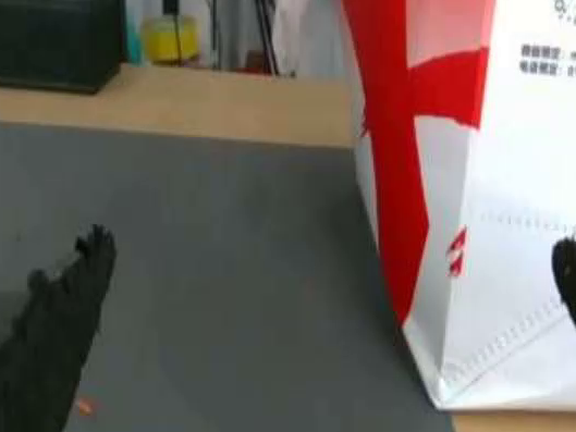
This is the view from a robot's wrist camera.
Pixel 35,346 lies at roughly 9.4 cm from the camera.
Between pixel 333,148 and pixel 62,354, the greater distance from the camera belongs to pixel 333,148.
Looking through the camera, pixel 227,254 is about 46.3 cm away.
